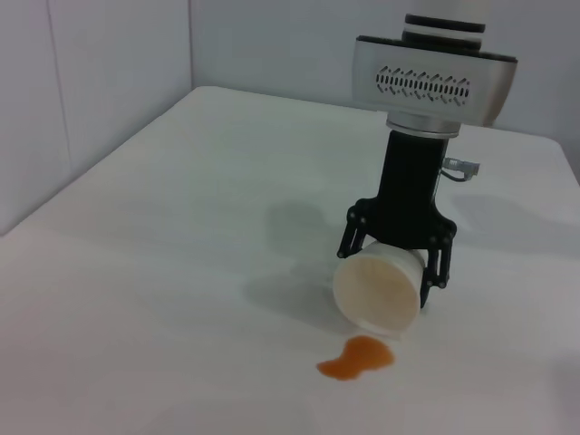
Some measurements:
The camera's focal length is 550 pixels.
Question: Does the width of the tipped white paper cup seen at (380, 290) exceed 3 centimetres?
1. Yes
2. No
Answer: 1

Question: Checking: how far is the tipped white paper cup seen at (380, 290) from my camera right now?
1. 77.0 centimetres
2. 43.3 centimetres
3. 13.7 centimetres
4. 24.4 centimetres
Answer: 2

